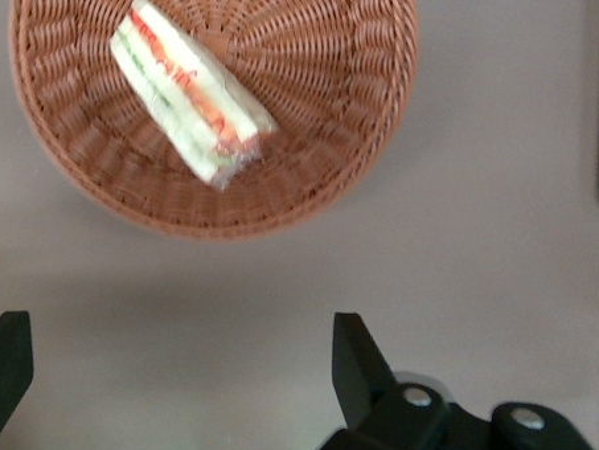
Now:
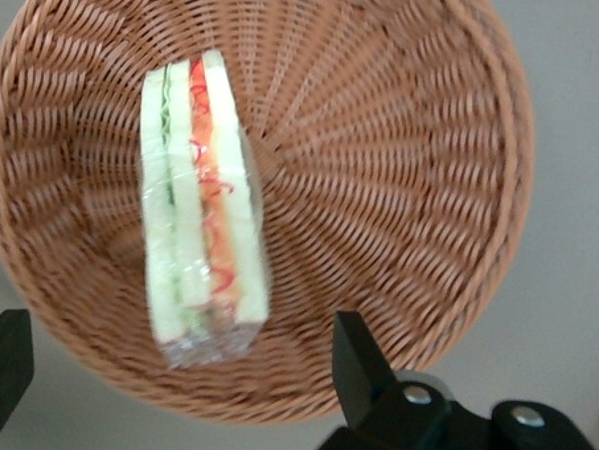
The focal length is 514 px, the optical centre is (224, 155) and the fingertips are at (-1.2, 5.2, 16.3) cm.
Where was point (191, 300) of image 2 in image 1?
[208, 147]
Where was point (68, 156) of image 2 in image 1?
[104, 126]
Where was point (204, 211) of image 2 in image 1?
[188, 96]
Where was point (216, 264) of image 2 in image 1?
[210, 119]
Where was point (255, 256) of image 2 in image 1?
[229, 99]
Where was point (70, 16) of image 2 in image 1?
[40, 41]
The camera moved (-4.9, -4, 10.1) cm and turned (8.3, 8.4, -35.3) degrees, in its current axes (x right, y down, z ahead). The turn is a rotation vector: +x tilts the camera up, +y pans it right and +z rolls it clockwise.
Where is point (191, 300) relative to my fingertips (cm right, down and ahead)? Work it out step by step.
Match in image 1: (208, 147)
Lens distortion: small
With the camera's turn undone = (208, 147) rotated by (-8.3, -8.4, 35.3) degrees = (121, 187)
Parallax in y = 187 - 300 = -113 px
Pixels from centre = 187 - 155 = 32 px
Depth = (focal length * move down - pixels from centre * move ahead) / parallax = (514 * (-4) - 32 * 10.1) / (-113) = (-2056 - 323.2) / (-113) = -2379.2 / (-113) = 21.1 cm
Right of the camera = (x - centre x) * depth / focal length = (191 - 224) * 21.1 / 514 = -1.4 cm
Down from the camera = (y - centre y) * depth / focal length = (300 - 155) * 21.1 / 514 = 6.0 cm
From the fingertips = (right, down, depth) - fingertips = (-1.4, 6.0, 21.1) - (-1.2, 5.2, 16.3) = (-0.2, 0.8, 4.8) cm
Is that point where the fingertips would close? no
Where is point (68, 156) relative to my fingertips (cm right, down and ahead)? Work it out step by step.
Match in image 1: (104, 126)
Lens distortion: small
With the camera's turn undone = (104, 126) rotated by (-8.3, -8.4, 35.3) degrees = (46, 107)
Parallax in y = 107 - 156 = -49 px
Pixels from centre = 107 - 155 = -48 px
Depth = (focal length * move down - pixels from centre * move ahead) / parallax = (514 * (-4) - (-48) * 10.1) / (-49) = (-2056 - (-484.8)) / (-49) = -1571.2 / (-49) = 32.1 cm
Right of the camera = (x - centre x) * depth / focal length = (68 - 224) * 32.1 / 514 = -9.7 cm
Down from the camera = (y - centre y) * depth / focal length = (156 - 155) * 32.1 / 514 = 0.1 cm
From the fingertips = (right, down, depth) - fingertips = (-9.7, 0.1, 32.1) - (-1.2, 5.2, 16.3) = (-8.5, -5.1, 15.8) cm
Is that point where the fingertips would close? no
